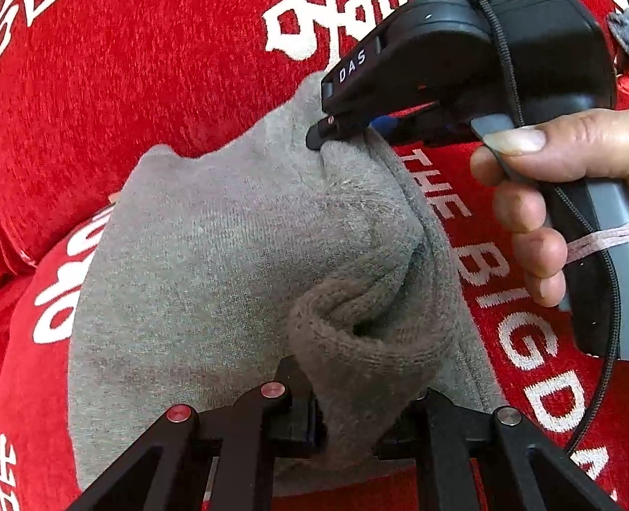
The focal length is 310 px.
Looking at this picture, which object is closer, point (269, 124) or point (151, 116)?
point (269, 124)

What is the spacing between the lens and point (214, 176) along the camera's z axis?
20.6 centimetres

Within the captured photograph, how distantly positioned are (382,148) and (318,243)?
0.210 feet

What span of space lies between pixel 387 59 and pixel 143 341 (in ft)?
0.498

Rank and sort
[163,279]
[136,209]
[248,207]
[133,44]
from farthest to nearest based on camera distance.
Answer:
[133,44]
[136,209]
[248,207]
[163,279]

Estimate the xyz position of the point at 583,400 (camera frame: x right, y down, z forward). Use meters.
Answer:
(0.131, 0.075, 0.095)

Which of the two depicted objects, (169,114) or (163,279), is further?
(169,114)

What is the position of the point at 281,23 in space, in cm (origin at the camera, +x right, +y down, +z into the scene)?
(-4.0, -22.9, 24.0)

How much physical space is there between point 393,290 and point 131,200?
7.95 inches

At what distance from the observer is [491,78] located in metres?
0.080

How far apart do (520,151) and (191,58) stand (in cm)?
30.1

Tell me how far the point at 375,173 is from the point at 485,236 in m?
0.091

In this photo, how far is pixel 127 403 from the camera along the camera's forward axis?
10.4cm

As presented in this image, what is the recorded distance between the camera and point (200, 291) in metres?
0.137

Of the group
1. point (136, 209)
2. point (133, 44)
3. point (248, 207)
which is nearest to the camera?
point (248, 207)

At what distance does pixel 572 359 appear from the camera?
0.362 feet

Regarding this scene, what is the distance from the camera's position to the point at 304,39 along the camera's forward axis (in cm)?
25.5

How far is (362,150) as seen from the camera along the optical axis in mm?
158

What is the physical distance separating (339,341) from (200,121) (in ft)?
1.007

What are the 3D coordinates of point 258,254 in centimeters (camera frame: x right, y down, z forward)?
(-2.6, 0.0, 14.2)

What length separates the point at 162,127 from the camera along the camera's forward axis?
287 mm

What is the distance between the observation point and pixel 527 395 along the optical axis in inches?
4.28
